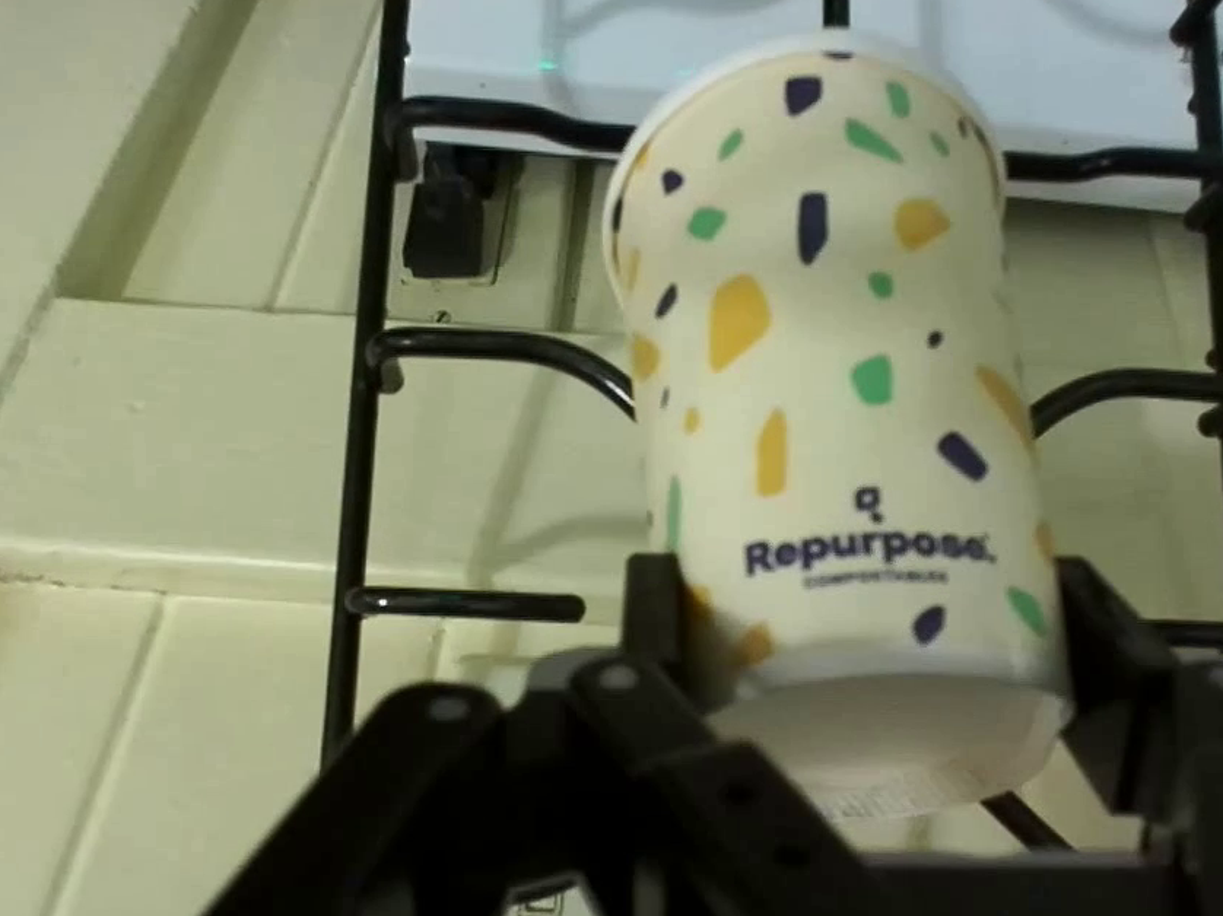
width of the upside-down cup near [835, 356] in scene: 5.8 centimetres
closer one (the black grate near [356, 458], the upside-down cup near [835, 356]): the upside-down cup
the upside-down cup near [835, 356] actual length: 13.0 centimetres
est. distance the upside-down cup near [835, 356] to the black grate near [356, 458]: 14.3 centimetres
